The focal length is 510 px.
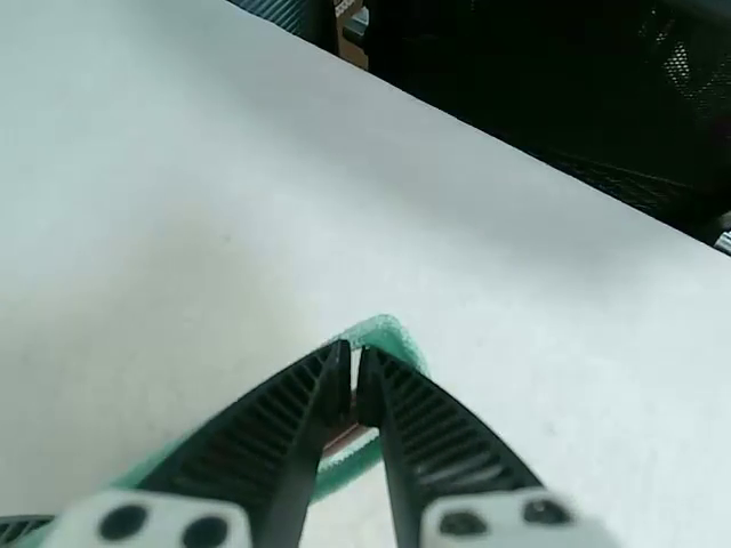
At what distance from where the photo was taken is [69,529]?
0.069 m

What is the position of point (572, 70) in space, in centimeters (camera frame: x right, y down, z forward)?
(16.6, -17.4, 43.9)

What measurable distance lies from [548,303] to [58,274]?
332 millimetres

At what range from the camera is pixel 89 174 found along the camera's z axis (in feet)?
1.215

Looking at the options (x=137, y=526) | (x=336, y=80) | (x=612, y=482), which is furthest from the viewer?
(x=336, y=80)

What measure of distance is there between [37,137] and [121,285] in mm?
141

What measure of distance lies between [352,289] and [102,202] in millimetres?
185

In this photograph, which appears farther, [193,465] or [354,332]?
[354,332]

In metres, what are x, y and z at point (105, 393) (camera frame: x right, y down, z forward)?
(-0.163, 0.071, 0.311)

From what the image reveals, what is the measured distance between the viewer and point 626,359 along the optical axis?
1.170ft

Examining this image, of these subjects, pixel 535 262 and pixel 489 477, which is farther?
pixel 535 262

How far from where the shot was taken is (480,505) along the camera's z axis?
7.7cm

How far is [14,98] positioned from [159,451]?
0.294 meters

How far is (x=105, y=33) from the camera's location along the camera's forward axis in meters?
0.426

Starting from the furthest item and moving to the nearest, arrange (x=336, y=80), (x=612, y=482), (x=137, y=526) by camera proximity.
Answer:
1. (x=336, y=80)
2. (x=612, y=482)
3. (x=137, y=526)

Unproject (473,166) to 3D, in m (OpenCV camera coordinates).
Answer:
(0.078, -0.087, 0.415)

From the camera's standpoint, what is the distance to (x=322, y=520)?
0.964ft

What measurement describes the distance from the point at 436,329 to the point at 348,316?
6.1 centimetres

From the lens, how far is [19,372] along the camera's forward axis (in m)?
0.310

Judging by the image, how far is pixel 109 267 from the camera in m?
0.343

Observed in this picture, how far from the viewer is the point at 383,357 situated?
0.427 feet

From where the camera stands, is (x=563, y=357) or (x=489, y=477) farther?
(x=563, y=357)

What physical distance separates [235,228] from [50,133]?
15.8 centimetres
